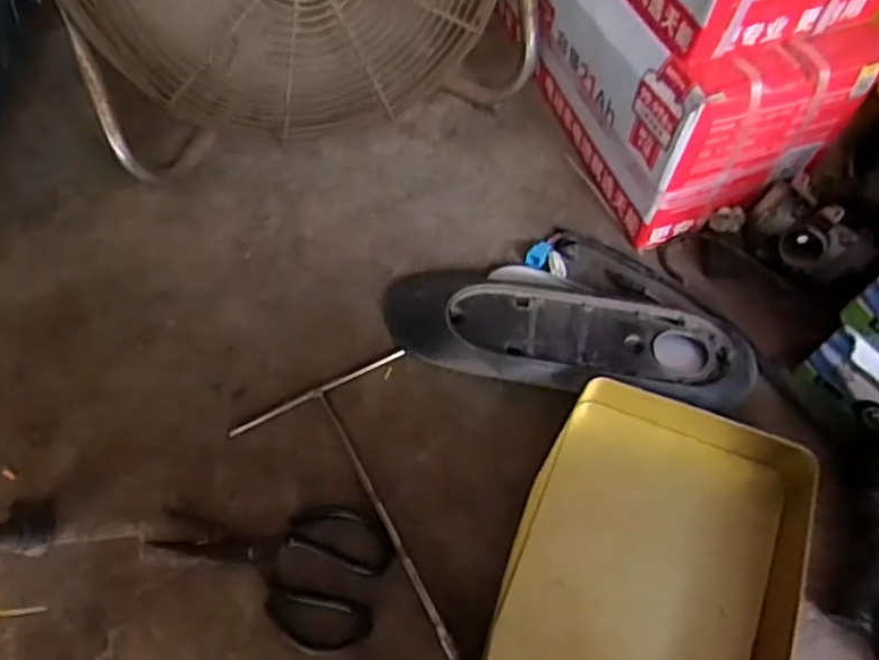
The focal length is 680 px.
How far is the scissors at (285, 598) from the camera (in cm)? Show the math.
Edge pixels: (168, 510), (364, 641)
Real size across the line of sight ≈ 21.4 cm
Apparent size = √((364 − 168)² + (641 − 510)²) = 236 px
Depth = focal length × real size ÷ apparent size = 680 × 21.4 ÷ 236 = 61.7 cm
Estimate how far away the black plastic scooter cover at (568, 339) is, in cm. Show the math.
Edge pixels: (382, 304), (757, 376)
Real size across the line of sight ≈ 39.3 cm
Apparent size = √((757 − 382)² + (376 − 304)²) = 382 px
Depth = focal length × real size ÷ apparent size = 680 × 39.3 ÷ 382 = 70.0 cm
